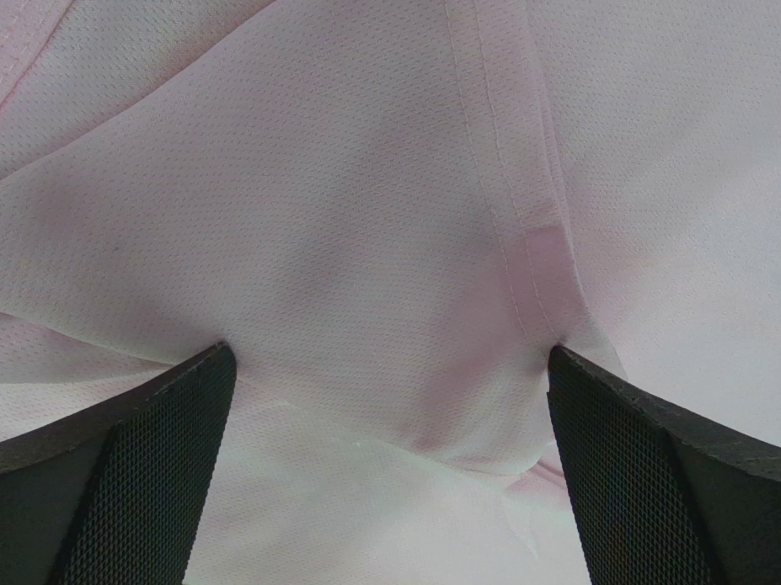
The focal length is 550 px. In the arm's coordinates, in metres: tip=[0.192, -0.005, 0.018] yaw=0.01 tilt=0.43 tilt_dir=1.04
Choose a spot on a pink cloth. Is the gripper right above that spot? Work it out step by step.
Pink cloth: pixel (397, 179)
Going straight down, the gripper lands at: (384, 344)
Offset right in the image ≈ 0.004 m
Offset up in the image ≈ 0.046 m
Image right, in the arm's axes = (cos(yaw), sin(yaw)) = (cos(0.01), sin(0.01)) = (1.000, 0.010)
Image up, in the arm's axes = (-sin(yaw), cos(yaw)) = (-0.010, 1.000)
Move = offset right × image right + offset up × image up = 0.004 × (1.000, 0.010) + 0.046 × (-0.010, 1.000) = (0.004, 0.046) m
Target = tip + move = (0.192, -0.005) + (0.004, 0.046) = (0.196, 0.041) m
Distance to move = √(0.004² + 0.046²) = 0.046 m
Lined up (within 0.02 m)? 0.046 ≥ 0.02, so no
